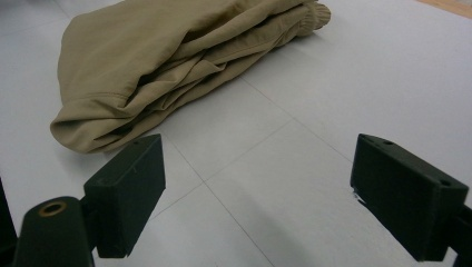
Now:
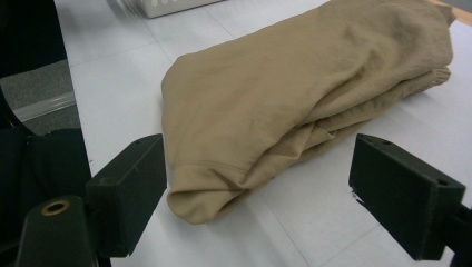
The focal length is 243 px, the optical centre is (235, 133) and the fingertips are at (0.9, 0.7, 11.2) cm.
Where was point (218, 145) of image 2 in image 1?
[101, 79]
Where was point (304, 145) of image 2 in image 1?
[186, 73]
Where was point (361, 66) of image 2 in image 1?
[236, 2]
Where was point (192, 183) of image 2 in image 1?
[74, 112]
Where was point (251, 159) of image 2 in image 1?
[128, 84]
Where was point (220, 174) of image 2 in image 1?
[103, 102]
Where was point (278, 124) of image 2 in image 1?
[153, 52]
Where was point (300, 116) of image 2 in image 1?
[172, 43]
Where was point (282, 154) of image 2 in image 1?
[161, 80]
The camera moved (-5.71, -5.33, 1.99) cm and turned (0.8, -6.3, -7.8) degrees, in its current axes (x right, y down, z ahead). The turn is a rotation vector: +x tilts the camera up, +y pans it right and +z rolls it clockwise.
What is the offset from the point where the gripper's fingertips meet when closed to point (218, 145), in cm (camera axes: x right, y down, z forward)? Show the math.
Same point in image 1: (101, 79)
Lens distortion: small
Corrected for the turn = (101, 79) rotated by (-0.8, 6.3, 7.8) degrees = (142, 70)
Disparity in x = 142 - 218 = -76 px
Pixels from centre = 142 - 235 = -93 px
Depth = (focal length * move right - pixels from centre * move ahead) / disparity = (243 * (-5.71) - (-93) * 1.99) / (-76) = (-1387.53 - (-185.07)) / (-76) = -1202.46 / (-76) = 15.8 cm
Right of the camera = (x - centre x) * depth / focal length = (218 - 235) * 15.8 / 243 = -1.1 cm
Down from the camera = (y - centre y) * depth / focal length = (145 - 133) * 15.8 / 243 = 0.8 cm
Offset = (right, down, depth) - fingertips = (-1.1, 0.8, 15.8) - (0.9, 0.7, 11.2) = (-2.0, 0.1, 4.6) cm
Between the fingers? no
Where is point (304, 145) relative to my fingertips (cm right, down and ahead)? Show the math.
Same point in image 1: (186, 73)
Lens distortion: small
Corrected for the turn = (186, 73) rotated by (-0.8, 6.3, 7.8) degrees = (222, 73)
Disparity in x = 222 - 304 = -82 px
Pixels from centre = 222 - 235 = -13 px
Depth = (focal length * move right - pixels from centre * move ahead) / disparity = (243 * (-5.71) - (-13) * 1.99) / (-82) = (-1387.53 - (-25.87)) / (-82) = -1361.66 / (-82) = 16.6 cm
Right of the camera = (x - centre x) * depth / focal length = (304 - 235) * 16.6 / 243 = 4.7 cm
Down from the camera = (y - centre y) * depth / focal length = (145 - 133) * 16.6 / 243 = 0.8 cm
Offset = (right, down, depth) - fingertips = (4.7, 0.8, 16.6) - (0.9, 0.7, 11.2) = (3.8, 0.1, 5.4) cm
Between the fingers? no
